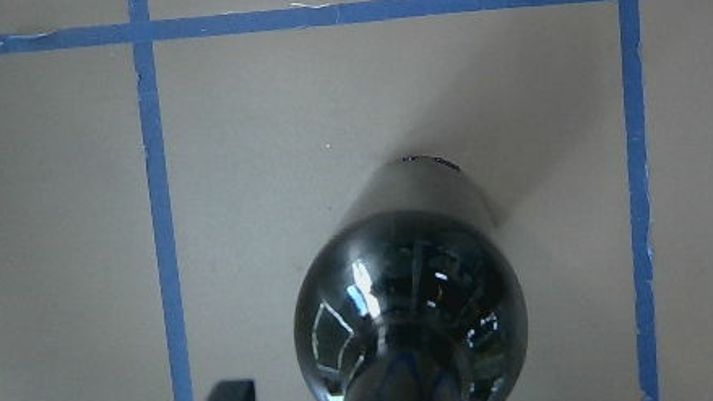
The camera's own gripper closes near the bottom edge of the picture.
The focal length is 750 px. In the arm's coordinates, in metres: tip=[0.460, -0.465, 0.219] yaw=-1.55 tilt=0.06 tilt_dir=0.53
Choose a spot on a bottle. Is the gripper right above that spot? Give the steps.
Bottle: pixel (414, 327)
Where the gripper would land: (474, 310)
Offset right in the image ≈ -0.017 m
Offset up in the image ≈ 0.000 m
Image right, in the arm's axes = (cos(yaw), sin(yaw)) = (cos(-1.55), sin(-1.55)) = (0.021, -1.000)
Image up, in the arm's axes = (-sin(yaw), cos(yaw)) = (1.000, 0.021)
Move = offset right × image right + offset up × image up = -0.017 × (0.021, -1.000) + 0.000 × (1.000, 0.021) = (0.000, 0.017) m
Target = tip + move = (0.460, -0.465) + (0.000, 0.017) = (0.460, -0.448) m
Length of the move = √(0.000² + 0.017²) = 0.017 m
Lined up (within 0.02 m)? 0.017 < 0.02, so yes
